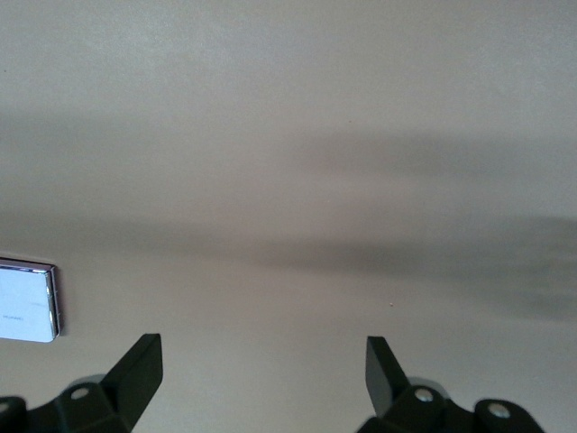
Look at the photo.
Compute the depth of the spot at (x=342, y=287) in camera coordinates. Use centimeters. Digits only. 33.7
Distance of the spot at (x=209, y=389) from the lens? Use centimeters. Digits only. 39.2
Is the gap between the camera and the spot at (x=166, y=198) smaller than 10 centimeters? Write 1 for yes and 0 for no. 0
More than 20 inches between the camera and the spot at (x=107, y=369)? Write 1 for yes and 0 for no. 0
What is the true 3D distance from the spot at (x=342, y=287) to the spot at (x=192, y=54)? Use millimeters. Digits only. 242
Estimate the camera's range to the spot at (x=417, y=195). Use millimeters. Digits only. 302
